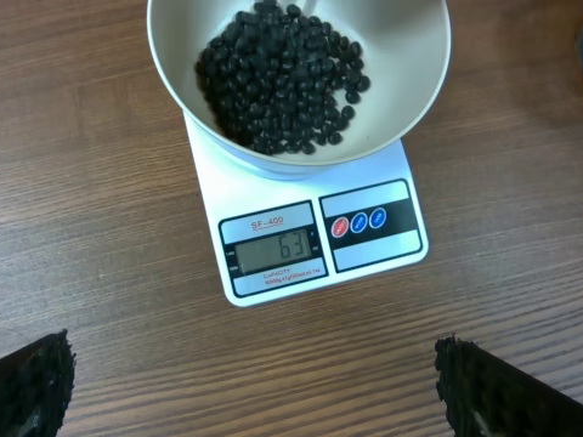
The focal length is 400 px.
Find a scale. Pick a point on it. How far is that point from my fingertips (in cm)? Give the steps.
Where the fingertips would meet: pixel (261, 359), depth ~ 9.5 cm
Scale: pixel (324, 230), depth ~ 28.0 cm
Ahead = object depth - fingertip depth = 28.0 - 9.5 = 18.5 cm
Right of the fingertips ~ 4.3 cm
Down from the fingertips ~ -2.6 cm
Distance = sqrt(ahead**2 + right**2 + down**2) = sqrt(18.5**2 + 4.3**2 + (-2.6)**2) = 19.2 cm
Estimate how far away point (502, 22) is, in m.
0.344
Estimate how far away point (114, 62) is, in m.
0.312
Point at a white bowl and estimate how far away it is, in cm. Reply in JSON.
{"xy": [400, 28], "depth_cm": 25.6}
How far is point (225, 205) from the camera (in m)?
0.276
